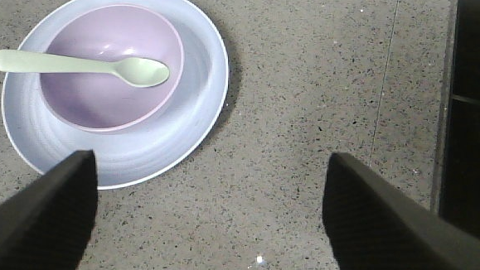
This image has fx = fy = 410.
L/R offset from the jaws to the small round lavender plastic bowl at x=97, y=103 (centimetres; positive means left):
+11.1
TCP lateral offset to the spoon at x=138, y=71 (centimetres; positive means left):
+7.3
the spoon at x=138, y=71 camera range (centimetres):
40.6
sensor-to-small round lavender plastic bowl at x=97, y=103 distance (centimetres):
40.1
